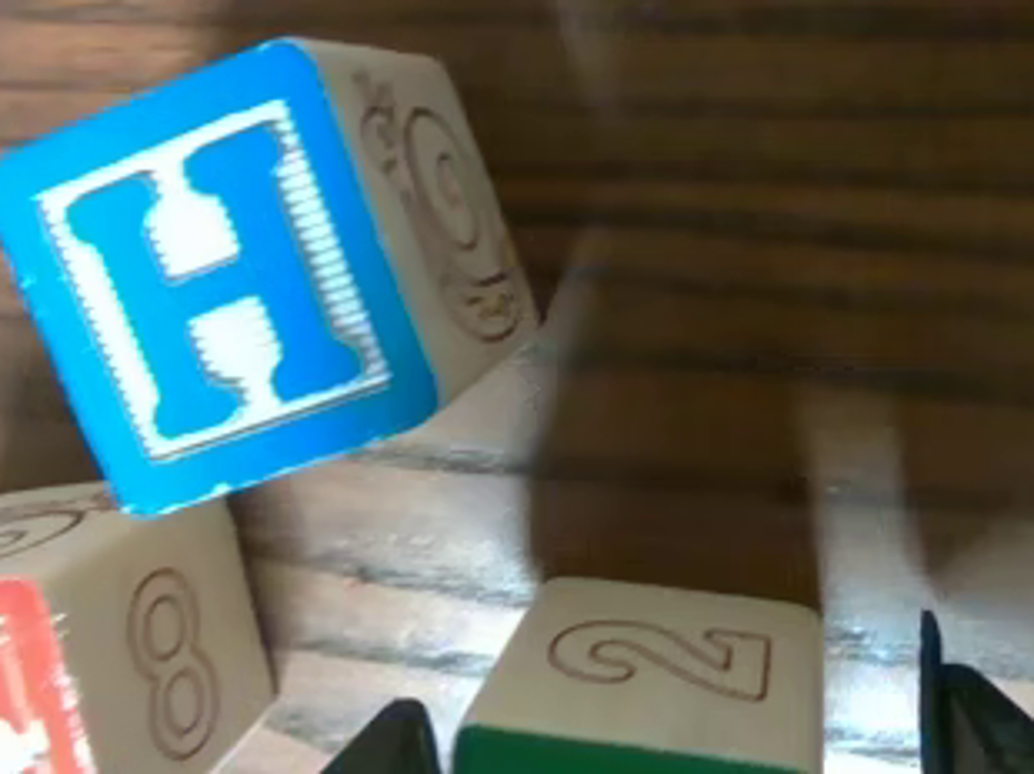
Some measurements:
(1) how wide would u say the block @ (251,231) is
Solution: I'd put it at 4.0 centimetres.
